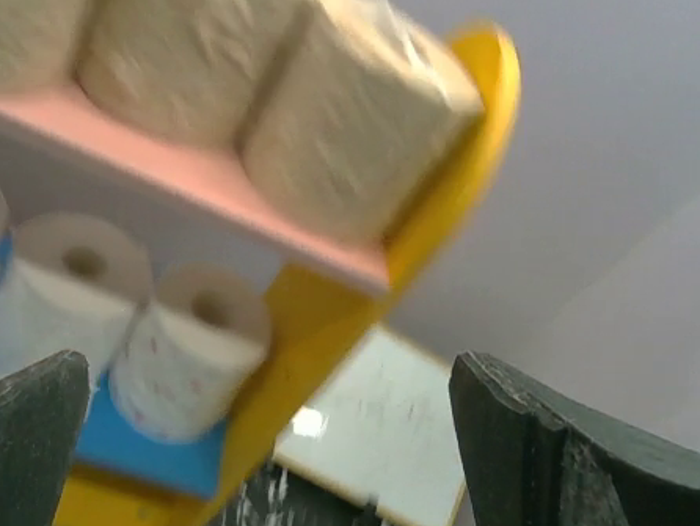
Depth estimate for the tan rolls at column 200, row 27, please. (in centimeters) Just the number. 30.6
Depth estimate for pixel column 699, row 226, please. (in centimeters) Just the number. 71.3
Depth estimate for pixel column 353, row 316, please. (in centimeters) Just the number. 41.7
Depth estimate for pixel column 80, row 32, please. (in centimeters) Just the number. 30.2
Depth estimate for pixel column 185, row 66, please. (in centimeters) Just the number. 31.8
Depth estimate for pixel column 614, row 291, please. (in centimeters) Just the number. 78.1
